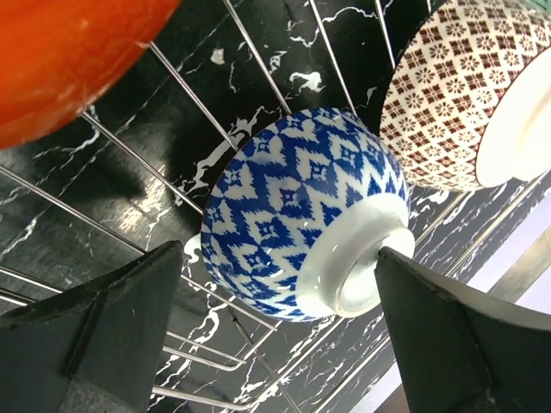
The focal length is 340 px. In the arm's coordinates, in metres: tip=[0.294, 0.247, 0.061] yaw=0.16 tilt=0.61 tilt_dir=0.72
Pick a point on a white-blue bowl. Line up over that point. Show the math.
White-blue bowl: pixel (305, 206)
Spot straight below the gripper: (274, 254)
Error right in the image ≈ 0.010 m
Error up in the image ≈ 0.026 m
Image right, in the arm's axes = (cos(yaw), sin(yaw)) = (cos(0.16), sin(0.16)) = (0.987, 0.159)
Image up, in the arm's axes = (-sin(yaw), cos(yaw)) = (-0.159, 0.987)
Move = error right · image right + error up · image up = 0.010 · (0.987, 0.159) + 0.026 · (-0.159, 0.987) = (0.006, 0.027) m
Target = tip + move = (0.294, 0.247) + (0.006, 0.027) = (0.300, 0.274) m
Length of the move = √(0.006² + 0.027²) = 0.028 m
Lined up already (within 0.02 m)? 0.028 ≥ 0.02, so no
